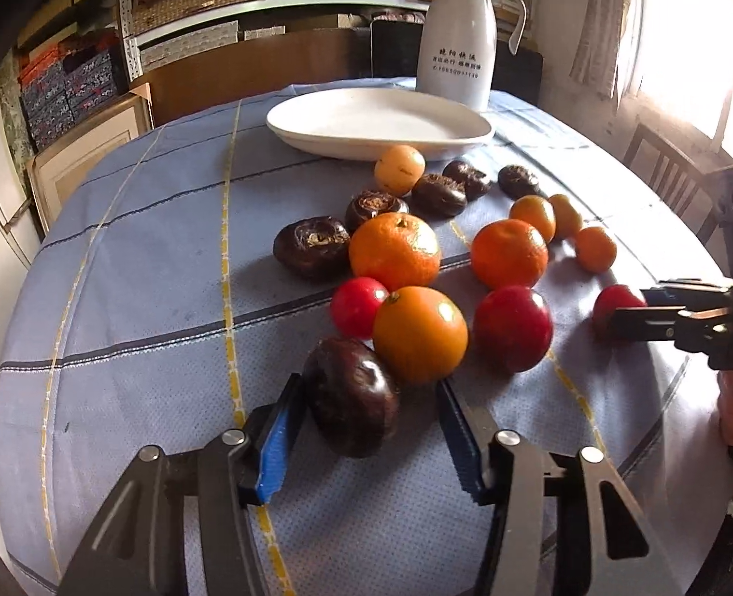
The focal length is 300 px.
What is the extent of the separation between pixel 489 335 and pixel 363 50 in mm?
1290

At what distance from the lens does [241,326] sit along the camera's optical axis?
148mm

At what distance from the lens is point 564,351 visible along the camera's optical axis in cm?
13.9

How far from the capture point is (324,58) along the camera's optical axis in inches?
34.80

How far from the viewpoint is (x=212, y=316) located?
15.2cm

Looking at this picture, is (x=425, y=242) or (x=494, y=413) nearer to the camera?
(x=494, y=413)

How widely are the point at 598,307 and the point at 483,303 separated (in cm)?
8.7

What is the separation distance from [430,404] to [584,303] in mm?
133

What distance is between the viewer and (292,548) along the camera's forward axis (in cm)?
8.2

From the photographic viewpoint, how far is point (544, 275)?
0.177m

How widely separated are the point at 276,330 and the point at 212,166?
239 millimetres

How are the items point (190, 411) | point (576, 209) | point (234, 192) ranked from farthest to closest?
point (234, 192) → point (576, 209) → point (190, 411)

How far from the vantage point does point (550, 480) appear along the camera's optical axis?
59 mm

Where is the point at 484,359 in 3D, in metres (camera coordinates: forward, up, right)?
(0.137, -0.030, 0.059)

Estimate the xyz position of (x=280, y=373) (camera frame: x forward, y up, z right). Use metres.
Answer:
(0.132, -0.035, -0.040)

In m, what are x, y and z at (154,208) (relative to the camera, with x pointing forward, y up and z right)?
(0.224, 0.088, -0.204)

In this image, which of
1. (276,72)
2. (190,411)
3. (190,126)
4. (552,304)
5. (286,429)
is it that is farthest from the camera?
(276,72)

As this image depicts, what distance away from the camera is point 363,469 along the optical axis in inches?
4.14

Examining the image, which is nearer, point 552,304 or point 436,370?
point 436,370

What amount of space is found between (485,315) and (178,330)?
0.162 meters

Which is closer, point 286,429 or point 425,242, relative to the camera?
point 286,429

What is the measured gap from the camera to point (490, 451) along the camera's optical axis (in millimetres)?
71

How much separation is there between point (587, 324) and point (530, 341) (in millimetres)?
81
